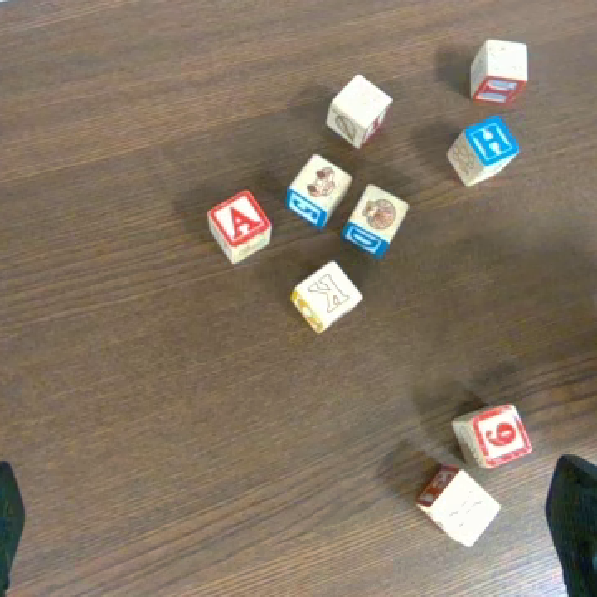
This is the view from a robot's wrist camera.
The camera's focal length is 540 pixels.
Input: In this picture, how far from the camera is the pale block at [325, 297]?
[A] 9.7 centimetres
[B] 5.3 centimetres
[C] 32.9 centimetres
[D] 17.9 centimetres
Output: [C] 32.9 centimetres
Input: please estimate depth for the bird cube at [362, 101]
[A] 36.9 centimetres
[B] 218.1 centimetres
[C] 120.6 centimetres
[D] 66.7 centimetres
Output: [A] 36.9 centimetres
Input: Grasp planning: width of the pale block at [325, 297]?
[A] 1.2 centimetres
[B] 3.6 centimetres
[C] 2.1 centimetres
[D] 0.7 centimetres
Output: [B] 3.6 centimetres
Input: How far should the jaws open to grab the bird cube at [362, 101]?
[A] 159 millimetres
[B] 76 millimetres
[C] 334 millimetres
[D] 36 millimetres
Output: [D] 36 millimetres
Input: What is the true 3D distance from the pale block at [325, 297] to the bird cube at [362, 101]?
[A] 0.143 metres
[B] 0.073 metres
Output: [A] 0.143 metres
